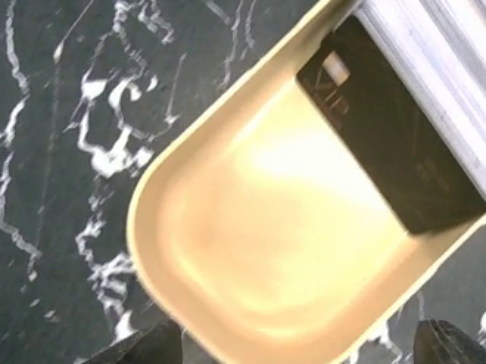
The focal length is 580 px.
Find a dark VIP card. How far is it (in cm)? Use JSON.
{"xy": [351, 81], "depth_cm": 21.9}
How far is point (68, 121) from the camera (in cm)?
24.1
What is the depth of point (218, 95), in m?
0.246
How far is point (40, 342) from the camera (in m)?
0.251
